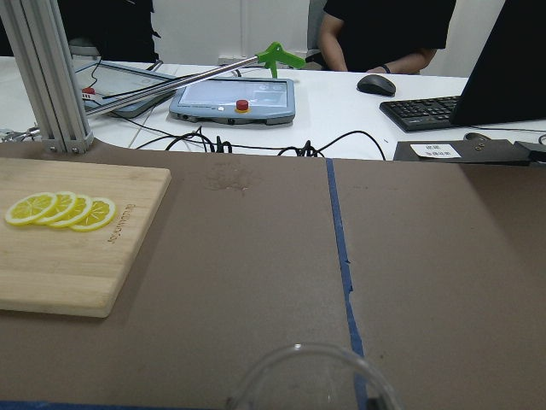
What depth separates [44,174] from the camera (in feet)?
1.737

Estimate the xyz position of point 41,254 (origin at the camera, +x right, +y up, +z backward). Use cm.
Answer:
(-24.7, -5.4, -41.8)

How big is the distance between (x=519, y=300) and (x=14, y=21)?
67.1cm

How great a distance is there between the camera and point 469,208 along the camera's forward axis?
0.540 metres

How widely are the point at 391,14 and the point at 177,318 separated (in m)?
1.476

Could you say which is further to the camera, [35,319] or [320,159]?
[320,159]

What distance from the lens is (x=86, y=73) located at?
1.053 m

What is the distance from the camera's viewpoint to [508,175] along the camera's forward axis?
2.003ft

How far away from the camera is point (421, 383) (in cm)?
34.1

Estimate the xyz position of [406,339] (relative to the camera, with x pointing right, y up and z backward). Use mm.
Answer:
(126, -129, -376)

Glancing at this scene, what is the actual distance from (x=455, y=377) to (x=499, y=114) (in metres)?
0.496

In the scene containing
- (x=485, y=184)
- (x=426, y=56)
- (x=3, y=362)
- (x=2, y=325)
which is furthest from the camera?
(x=426, y=56)

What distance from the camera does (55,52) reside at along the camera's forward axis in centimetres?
50.6

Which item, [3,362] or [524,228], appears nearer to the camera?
[3,362]

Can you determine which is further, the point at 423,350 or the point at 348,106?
the point at 348,106

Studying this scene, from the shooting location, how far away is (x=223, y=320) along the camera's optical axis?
1.258 ft

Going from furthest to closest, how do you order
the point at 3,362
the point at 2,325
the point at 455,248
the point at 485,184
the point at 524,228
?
the point at 485,184, the point at 524,228, the point at 455,248, the point at 2,325, the point at 3,362

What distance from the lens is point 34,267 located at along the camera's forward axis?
403mm

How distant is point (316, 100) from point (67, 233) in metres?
0.770

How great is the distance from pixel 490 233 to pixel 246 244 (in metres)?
0.312

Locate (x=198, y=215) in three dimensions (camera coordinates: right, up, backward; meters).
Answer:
(-0.097, -0.015, -0.505)

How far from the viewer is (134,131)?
34.66 inches

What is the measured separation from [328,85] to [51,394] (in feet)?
3.344
